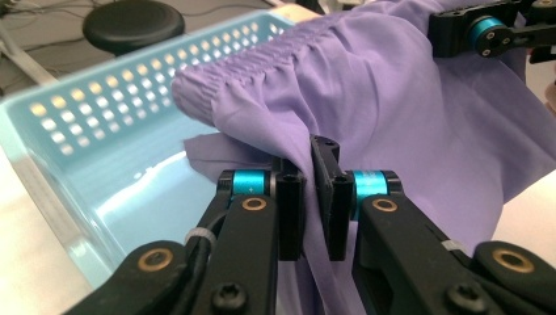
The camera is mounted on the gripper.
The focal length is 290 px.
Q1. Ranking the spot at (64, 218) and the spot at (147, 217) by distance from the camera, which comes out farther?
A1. spot at (147, 217)

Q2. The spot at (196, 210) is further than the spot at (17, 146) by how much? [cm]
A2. 7.5

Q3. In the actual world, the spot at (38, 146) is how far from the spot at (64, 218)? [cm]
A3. 10.9

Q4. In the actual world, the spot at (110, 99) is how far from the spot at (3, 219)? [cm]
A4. 13.3

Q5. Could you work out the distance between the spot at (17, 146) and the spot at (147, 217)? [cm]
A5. 10.6

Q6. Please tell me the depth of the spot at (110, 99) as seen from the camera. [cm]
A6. 26.4

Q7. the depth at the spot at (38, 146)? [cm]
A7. 22.7

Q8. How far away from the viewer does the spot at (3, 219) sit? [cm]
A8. 23.8

